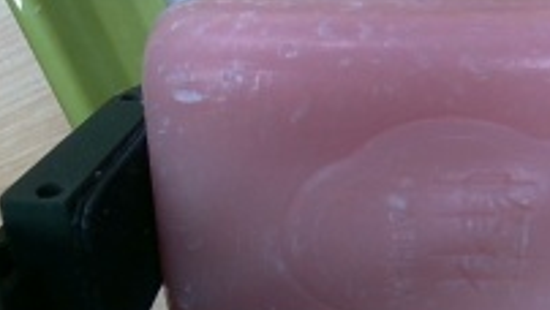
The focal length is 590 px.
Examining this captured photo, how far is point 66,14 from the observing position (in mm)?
143

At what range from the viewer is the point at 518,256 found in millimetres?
70

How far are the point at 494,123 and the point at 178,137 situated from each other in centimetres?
3.7

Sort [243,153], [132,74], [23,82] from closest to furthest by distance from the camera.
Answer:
1. [243,153]
2. [132,74]
3. [23,82]

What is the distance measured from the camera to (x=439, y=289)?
0.073 m

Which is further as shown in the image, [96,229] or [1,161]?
[1,161]

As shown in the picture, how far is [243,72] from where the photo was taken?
0.066 m

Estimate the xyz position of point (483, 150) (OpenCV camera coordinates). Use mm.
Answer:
(24, 0, 64)

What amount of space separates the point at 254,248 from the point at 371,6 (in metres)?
0.033

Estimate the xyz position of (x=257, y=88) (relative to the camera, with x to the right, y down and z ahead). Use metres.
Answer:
(-0.002, -0.008, 0.067)

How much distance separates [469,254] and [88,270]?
0.044m

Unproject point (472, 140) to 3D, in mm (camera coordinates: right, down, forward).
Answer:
(22, -2, 64)

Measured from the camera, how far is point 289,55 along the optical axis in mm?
65

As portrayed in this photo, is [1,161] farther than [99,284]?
Yes

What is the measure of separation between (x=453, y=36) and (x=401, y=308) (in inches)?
1.39

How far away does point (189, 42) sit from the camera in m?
0.068

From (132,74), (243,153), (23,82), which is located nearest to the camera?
(243,153)

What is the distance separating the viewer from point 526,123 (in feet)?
0.205

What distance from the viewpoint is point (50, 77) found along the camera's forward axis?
13.8 cm

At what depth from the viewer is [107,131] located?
0.271ft

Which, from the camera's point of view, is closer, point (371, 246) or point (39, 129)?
point (371, 246)

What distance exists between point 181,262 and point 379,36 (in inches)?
1.54
